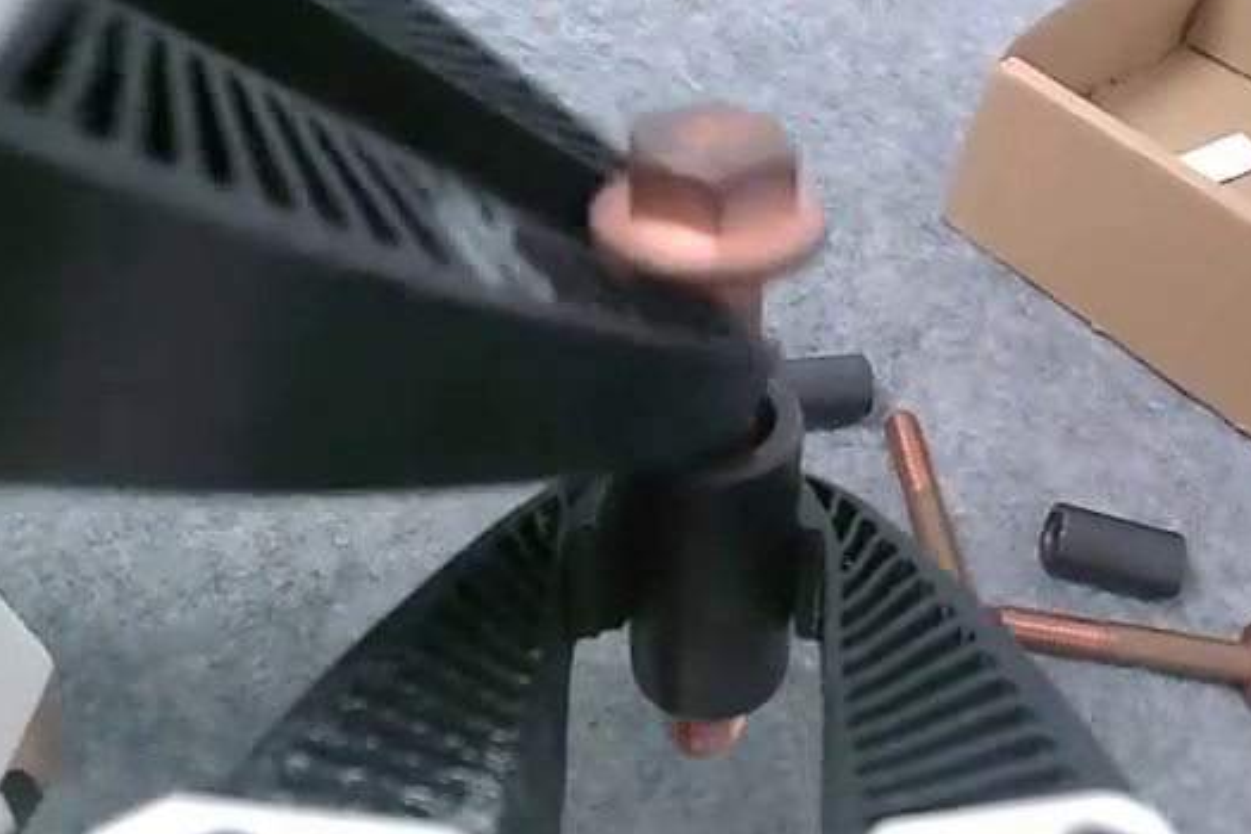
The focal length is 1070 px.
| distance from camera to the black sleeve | 4.5 inches |
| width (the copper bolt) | 0.7 inches |
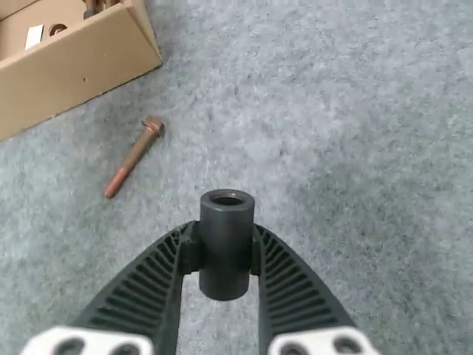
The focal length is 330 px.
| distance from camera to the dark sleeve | 4.7 inches |
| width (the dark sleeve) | 0.7 inches |
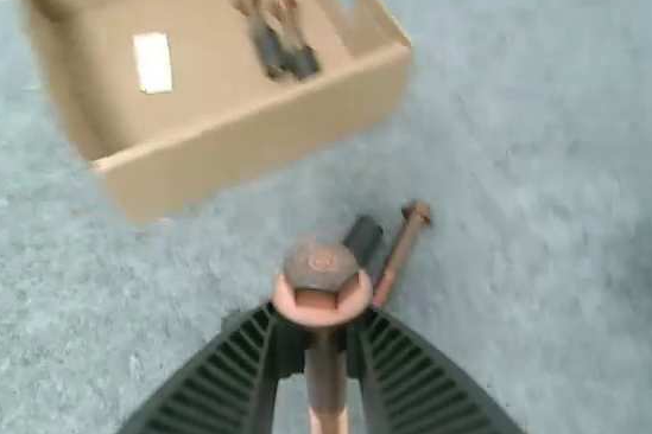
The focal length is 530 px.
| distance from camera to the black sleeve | 12.4 inches |
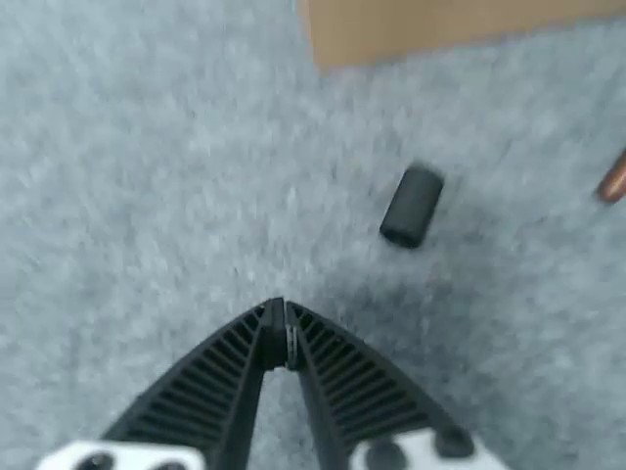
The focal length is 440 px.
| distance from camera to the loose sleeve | 7.2 inches |
